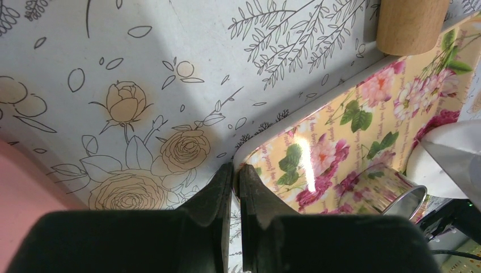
Suppose a check flags an error unless the brown wooden handle sits right of the gripper from the camera's view. Would the check pass?
A: yes
B: no
Answer: A
Imagine arms parked at each side of the frame. Which arm, right or left, would need to stretch more to reach the floral tray seen at (358, 129)?
A: right
B: left
Answer: B
